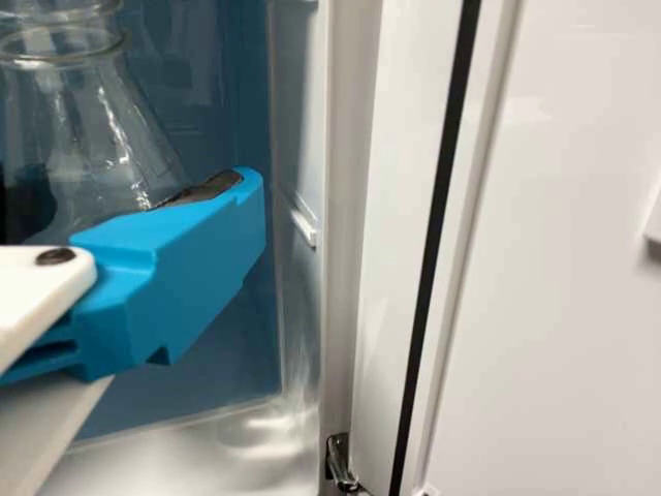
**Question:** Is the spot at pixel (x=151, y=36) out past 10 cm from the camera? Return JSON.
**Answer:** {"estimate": true}

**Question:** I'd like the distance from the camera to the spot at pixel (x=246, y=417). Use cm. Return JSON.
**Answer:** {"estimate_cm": 30.0}

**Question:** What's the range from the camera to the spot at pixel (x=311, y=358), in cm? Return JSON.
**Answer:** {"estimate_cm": 22.2}

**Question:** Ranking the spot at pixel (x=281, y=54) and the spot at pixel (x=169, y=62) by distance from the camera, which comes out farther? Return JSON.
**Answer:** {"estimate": "spot at pixel (x=169, y=62)"}

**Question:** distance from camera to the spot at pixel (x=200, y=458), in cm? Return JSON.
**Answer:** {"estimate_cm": 27.6}

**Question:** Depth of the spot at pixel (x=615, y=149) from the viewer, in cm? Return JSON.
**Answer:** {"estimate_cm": 10.8}

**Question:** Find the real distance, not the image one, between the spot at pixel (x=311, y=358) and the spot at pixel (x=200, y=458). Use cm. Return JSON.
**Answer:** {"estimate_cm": 11.4}

